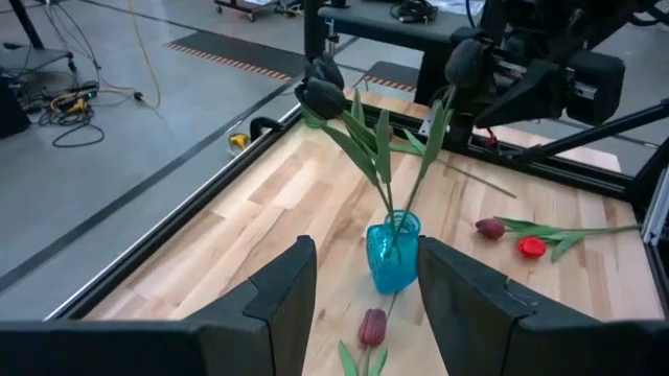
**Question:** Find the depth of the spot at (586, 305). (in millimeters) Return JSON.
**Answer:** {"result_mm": 495}

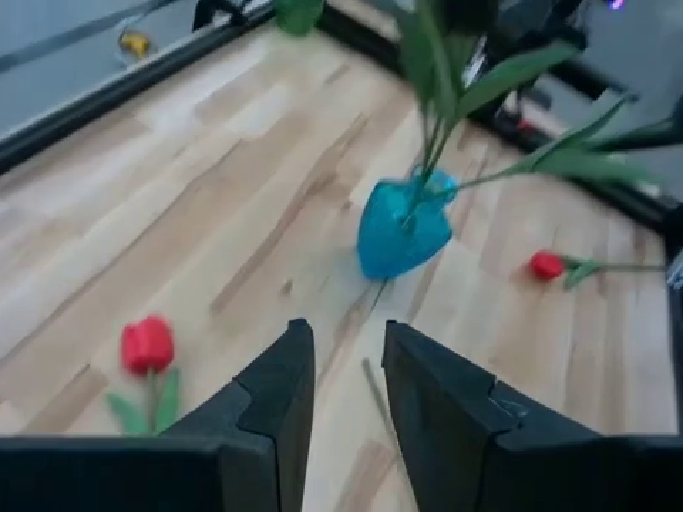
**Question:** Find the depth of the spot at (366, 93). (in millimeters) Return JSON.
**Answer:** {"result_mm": 714}

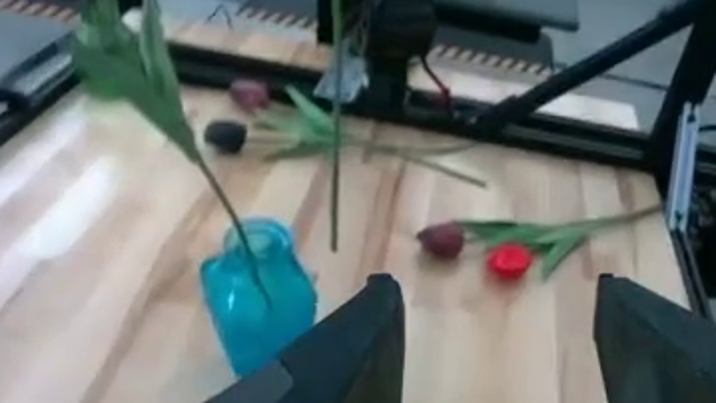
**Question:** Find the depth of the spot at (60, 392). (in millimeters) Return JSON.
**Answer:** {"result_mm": 501}

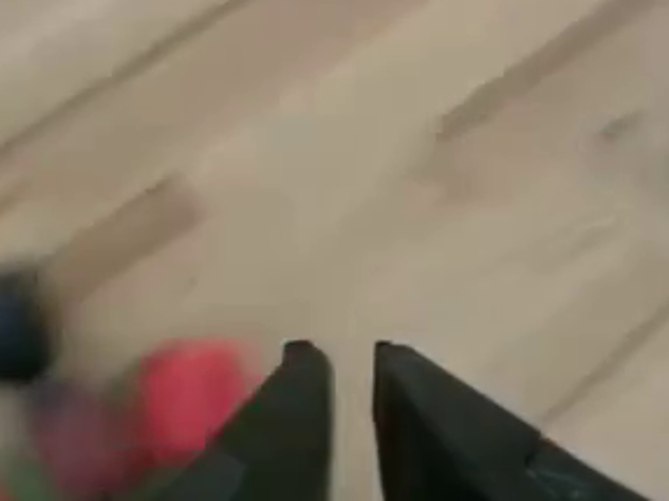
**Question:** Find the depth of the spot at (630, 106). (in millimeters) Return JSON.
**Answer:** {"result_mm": 331}

